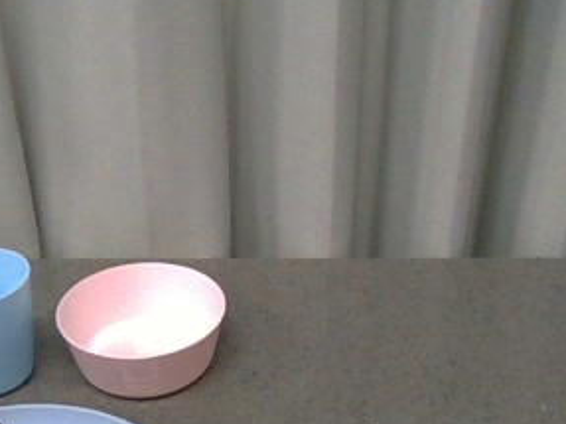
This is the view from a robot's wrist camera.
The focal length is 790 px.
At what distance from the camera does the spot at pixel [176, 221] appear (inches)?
27.2 in
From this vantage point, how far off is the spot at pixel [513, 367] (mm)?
570 mm
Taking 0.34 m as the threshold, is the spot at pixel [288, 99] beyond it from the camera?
yep
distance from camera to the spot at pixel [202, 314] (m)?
0.585 m
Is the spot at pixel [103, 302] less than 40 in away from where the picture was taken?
yep
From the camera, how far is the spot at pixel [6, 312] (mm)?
507 mm
